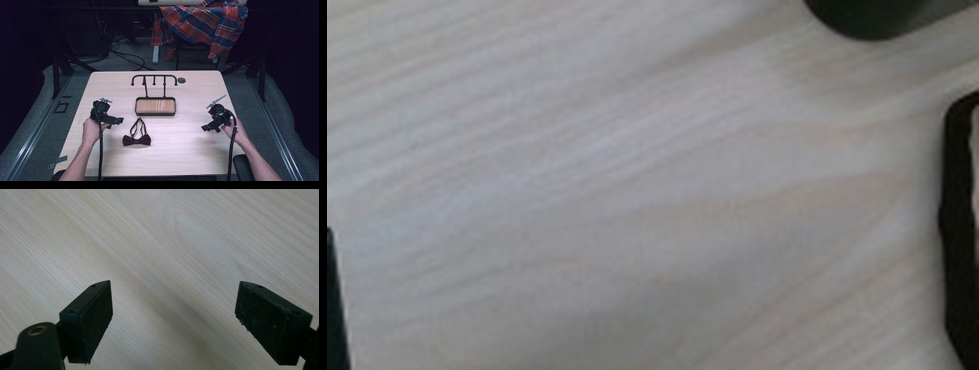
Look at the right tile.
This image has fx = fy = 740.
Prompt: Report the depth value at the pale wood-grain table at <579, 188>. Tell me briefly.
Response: The distance from the camera to the pale wood-grain table at <579, 188> is 17.3 cm.

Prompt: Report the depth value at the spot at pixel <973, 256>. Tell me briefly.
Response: The distance from the camera to the spot at pixel <973, 256> is 17.5 cm.

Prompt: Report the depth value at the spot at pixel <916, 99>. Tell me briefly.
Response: The distance from the camera to the spot at pixel <916, 99> is 19.0 cm.

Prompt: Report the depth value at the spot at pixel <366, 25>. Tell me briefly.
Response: The distance from the camera to the spot at pixel <366, 25> is 18.0 cm.

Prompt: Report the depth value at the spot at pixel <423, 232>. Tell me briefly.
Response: The distance from the camera to the spot at pixel <423, 232> is 16.6 cm.

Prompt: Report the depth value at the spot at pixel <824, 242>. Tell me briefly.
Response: The distance from the camera to the spot at pixel <824, 242> is 17.5 cm.

